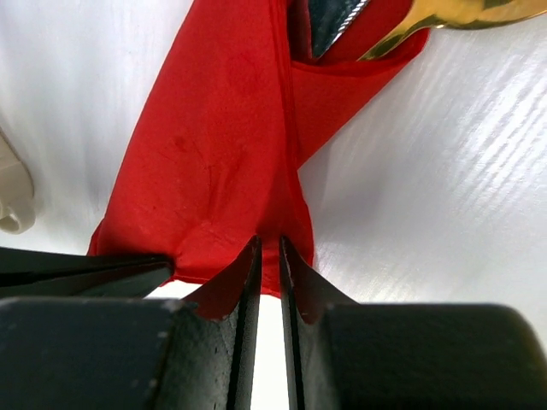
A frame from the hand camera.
> When painting this scene from back to front, would the utensils at pixel 444,15 be painted after the beige sleeve at pixel 12,201?
A) no
B) yes
B) yes
> Would a rightward sideways sweep of the gripper, in the camera's view, be the direction that could clip the beige sleeve at pixel 12,201?
A) no
B) yes
A) no
> Keeping the utensils at pixel 444,15 visible while masking the beige sleeve at pixel 12,201, from which side of the image should a card slide in: left or right?
A) left
B) right
A) left
> To extend this photo's scene beyond the utensils at pixel 444,15, continuing away from the gripper, should I add canvas on the right or left edge?
A) left
B) right
B) right
> A scanner reads this picture one horizontal line at a time, beginning with the top line. Which of the beige sleeve at pixel 12,201 or the utensils at pixel 444,15 does it reach first?
A) the beige sleeve
B) the utensils
B) the utensils
